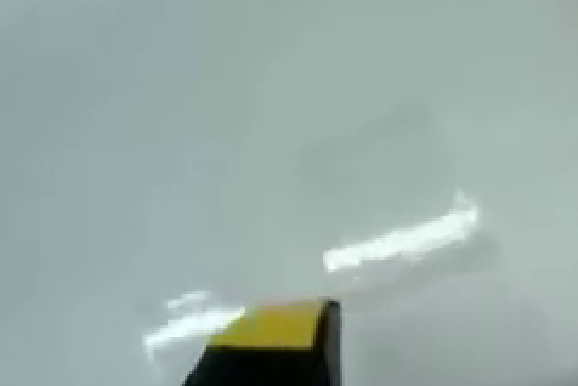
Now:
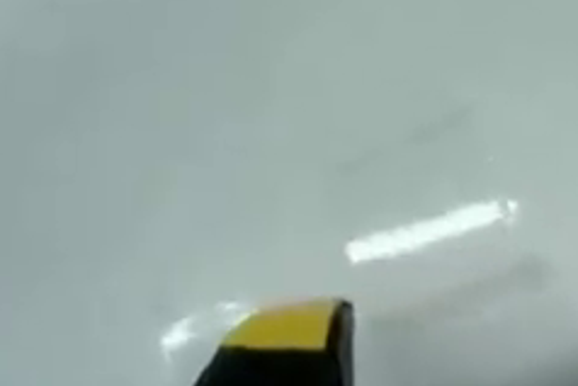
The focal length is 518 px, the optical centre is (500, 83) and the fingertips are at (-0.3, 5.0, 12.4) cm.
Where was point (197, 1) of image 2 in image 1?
[177, 15]
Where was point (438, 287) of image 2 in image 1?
[410, 288]
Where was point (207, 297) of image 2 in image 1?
[188, 300]
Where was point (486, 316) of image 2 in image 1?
[460, 317]
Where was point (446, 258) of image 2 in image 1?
[417, 260]
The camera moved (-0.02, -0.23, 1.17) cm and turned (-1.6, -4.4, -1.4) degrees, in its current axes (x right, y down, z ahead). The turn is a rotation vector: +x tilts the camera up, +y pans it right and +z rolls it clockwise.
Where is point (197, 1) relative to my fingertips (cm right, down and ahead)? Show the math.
In image 1: (177, 15)
Lens distortion: too large to triangulate
Depth by eye ≈ 19.0 cm
Right of the camera ≈ -12.8 cm
Down from the camera ≈ -3.5 cm
From the fingertips = (right, down, depth) - fingertips = (-12.8, -3.5, 19.0) - (-0.3, 5.0, 12.4) = (-12.5, -8.5, 6.6) cm
Between the fingers? no
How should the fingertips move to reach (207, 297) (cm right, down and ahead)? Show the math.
In image 1: (188, 300)
Lens distortion: too large to triangulate
Depth by eye ≈ 13.7 cm
Right of the camera ≈ -9.4 cm
Down from the camera ≈ 6.9 cm
From the fingertips = (right, down, depth) - fingertips = (-9.4, 6.9, 13.7) - (-0.3, 5.0, 12.4) = (-9.1, 1.9, 1.3) cm
Between the fingers? no
